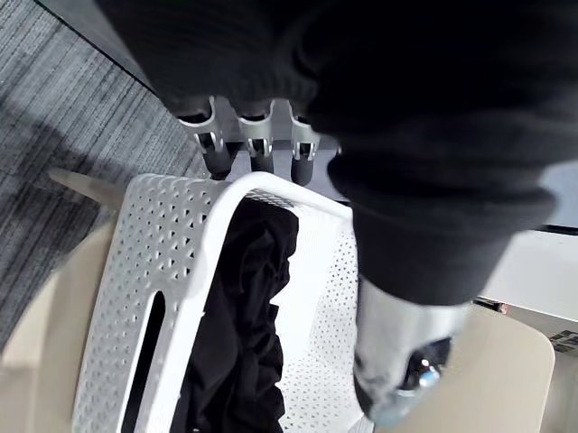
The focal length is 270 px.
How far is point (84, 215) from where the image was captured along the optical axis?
53.4 centimetres

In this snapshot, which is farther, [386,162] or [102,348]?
[102,348]

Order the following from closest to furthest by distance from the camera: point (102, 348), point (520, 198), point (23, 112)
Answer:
point (520, 198) < point (102, 348) < point (23, 112)

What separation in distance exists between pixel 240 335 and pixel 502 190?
0.26m

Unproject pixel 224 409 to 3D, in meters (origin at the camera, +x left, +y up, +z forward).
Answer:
(0.063, -0.163, 0.240)

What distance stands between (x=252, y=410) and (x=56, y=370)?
0.552ft

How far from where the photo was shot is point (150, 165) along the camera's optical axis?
2.009ft

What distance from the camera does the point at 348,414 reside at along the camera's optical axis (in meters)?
0.35

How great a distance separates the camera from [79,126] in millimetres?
504

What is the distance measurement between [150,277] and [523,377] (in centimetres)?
45.9

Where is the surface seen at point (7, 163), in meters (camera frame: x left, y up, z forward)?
(0.474, 0.102, 0.440)

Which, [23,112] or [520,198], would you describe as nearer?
[520,198]

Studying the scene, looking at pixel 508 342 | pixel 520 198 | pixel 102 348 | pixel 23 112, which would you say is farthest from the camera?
pixel 23 112

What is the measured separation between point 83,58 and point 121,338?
57.4 cm

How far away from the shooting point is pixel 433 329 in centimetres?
5.8

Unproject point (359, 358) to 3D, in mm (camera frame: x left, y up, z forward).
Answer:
(-17, -34, 70)

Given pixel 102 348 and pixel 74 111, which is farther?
pixel 74 111

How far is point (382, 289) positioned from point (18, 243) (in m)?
0.64

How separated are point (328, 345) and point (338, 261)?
0.394 feet

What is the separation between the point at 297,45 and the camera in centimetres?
4.4

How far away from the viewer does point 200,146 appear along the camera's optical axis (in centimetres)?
13.7

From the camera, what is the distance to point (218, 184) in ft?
0.47

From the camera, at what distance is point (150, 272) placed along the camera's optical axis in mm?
158
